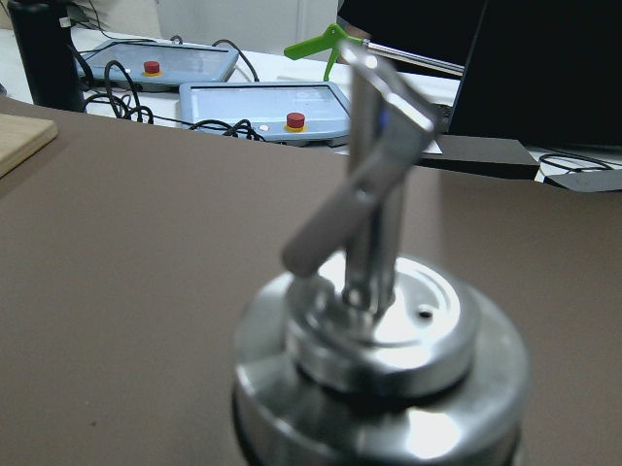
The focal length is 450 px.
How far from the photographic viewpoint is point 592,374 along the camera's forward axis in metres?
0.28

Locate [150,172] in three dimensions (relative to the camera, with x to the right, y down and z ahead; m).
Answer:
(-0.154, -0.057, 0.428)

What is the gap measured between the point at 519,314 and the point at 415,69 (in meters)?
1.04

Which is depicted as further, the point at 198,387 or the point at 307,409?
the point at 198,387

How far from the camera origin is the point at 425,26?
128.9 centimetres

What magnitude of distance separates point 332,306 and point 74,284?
0.721 ft

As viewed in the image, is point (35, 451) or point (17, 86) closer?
point (35, 451)

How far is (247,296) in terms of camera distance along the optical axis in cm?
31.0

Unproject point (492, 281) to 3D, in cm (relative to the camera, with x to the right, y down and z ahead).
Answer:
(13.9, 3.8, 34.6)

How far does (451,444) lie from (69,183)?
0.38 m

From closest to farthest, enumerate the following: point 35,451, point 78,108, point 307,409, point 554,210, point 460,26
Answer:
point 307,409 < point 35,451 < point 554,210 < point 78,108 < point 460,26

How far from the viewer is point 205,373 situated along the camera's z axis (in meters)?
0.26

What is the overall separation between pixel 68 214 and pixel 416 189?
1.027 feet

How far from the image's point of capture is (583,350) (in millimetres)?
298

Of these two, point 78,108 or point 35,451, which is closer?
point 35,451

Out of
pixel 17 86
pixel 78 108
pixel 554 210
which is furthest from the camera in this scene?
pixel 17 86

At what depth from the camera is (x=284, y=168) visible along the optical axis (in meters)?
0.46

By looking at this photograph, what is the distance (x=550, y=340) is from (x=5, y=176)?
0.46m

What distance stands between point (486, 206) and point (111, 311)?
338 millimetres

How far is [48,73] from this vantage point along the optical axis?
0.64 metres

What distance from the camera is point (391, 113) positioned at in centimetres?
13.0

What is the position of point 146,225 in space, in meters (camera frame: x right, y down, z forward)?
(-0.134, -0.005, 0.362)

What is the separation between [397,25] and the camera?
4.264 ft
